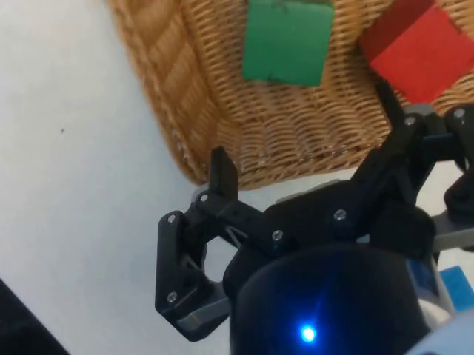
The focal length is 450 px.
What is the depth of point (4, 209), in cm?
43.7
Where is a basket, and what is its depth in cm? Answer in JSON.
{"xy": [282, 132], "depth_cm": 34.6}
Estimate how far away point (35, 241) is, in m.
0.459
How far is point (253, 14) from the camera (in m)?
0.263
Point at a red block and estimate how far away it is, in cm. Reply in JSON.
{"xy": [413, 46], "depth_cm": 26.9}
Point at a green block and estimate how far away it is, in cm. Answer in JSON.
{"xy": [289, 31], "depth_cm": 26.7}
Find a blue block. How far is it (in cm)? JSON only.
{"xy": [458, 286], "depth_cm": 43.7}
